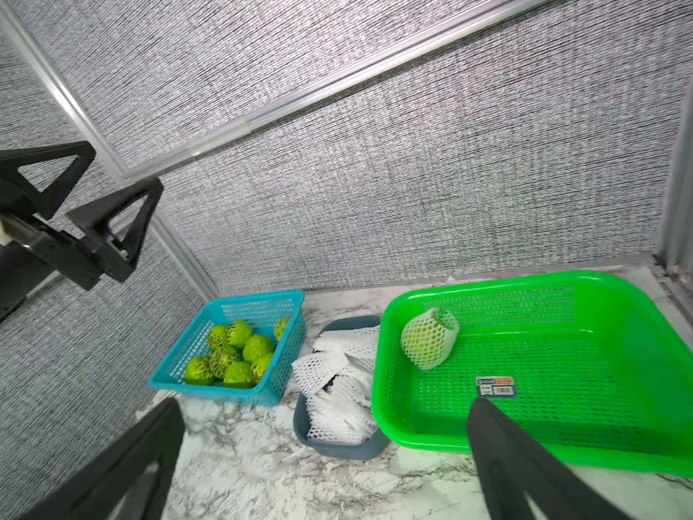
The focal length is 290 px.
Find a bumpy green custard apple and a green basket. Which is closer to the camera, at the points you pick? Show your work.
Bumpy green custard apple: pixel (258, 345), depth ≈ 68.8 cm
Green basket: pixel (619, 401), depth ≈ 40.5 cm
Comparison: 40.5 < 68.8
Answer: green basket
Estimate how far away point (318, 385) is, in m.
0.528
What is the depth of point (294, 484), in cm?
49.0
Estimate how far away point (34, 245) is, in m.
0.192
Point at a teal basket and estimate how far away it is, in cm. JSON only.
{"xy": [260, 309], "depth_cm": 78.5}
